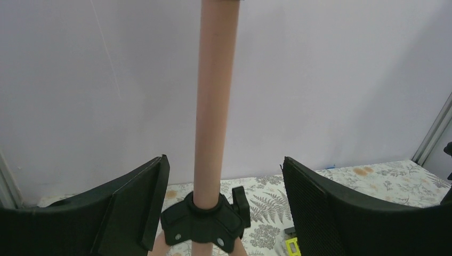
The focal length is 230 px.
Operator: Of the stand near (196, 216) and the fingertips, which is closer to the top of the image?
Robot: The fingertips.
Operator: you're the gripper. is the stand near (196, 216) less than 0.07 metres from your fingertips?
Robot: Yes.
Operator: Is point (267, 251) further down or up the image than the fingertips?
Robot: Down.
